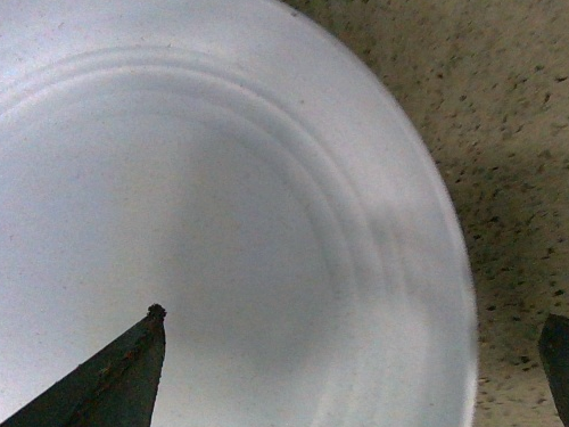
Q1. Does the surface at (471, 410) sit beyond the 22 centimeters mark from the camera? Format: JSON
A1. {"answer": false}

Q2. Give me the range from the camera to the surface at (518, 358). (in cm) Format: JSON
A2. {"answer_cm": 13.0}

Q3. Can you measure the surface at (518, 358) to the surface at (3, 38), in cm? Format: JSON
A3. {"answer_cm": 18.3}

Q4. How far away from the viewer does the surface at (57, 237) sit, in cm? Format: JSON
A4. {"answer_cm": 15.4}

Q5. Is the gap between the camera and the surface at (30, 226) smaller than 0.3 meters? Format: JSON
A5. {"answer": true}

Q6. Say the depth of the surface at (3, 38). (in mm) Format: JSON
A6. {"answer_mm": 144}

